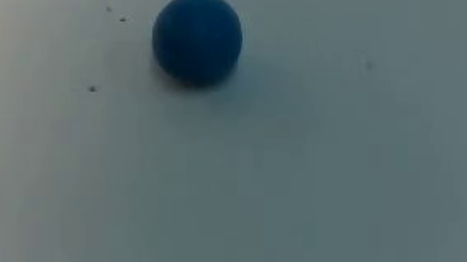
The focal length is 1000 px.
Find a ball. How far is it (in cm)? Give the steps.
Pixel: (197, 36)
Endpoints: (151, 40), (243, 40)
Size in the image = 243 - 151 = 92 px
True size ≈ 4.3 cm
Distance = focal length · true size / size in the image = 1000 · 4.3 / 92 = 46.7 cm
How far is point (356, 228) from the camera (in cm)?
43.4
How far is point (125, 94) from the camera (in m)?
0.494
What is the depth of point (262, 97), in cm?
48.0
